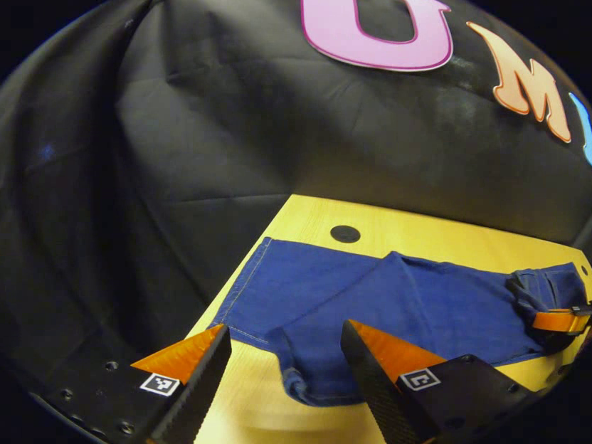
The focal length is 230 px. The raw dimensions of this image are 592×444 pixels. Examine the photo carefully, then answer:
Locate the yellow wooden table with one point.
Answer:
(270, 427)

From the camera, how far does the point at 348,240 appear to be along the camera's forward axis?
0.377 meters

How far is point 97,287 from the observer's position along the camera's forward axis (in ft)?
1.238

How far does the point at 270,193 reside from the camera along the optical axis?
524mm

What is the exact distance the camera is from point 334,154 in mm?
445

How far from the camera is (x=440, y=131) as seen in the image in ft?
1.140

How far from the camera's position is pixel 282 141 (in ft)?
1.483

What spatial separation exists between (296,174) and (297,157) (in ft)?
0.145

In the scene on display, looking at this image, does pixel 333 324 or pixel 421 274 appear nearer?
pixel 333 324

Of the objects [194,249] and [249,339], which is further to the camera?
[194,249]

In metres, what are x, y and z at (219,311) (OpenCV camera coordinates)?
(-0.091, 0.122, 0.243)

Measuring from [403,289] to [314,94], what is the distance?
408 millimetres

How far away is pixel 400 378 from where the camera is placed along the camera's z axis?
69 mm

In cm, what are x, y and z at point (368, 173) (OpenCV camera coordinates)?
(15.3, -11.6, 44.9)

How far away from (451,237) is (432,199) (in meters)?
0.104

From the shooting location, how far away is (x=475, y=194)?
0.388 metres

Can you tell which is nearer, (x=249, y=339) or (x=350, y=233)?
(x=249, y=339)

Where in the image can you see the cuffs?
(319,388)

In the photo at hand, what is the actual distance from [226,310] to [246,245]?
349 millimetres
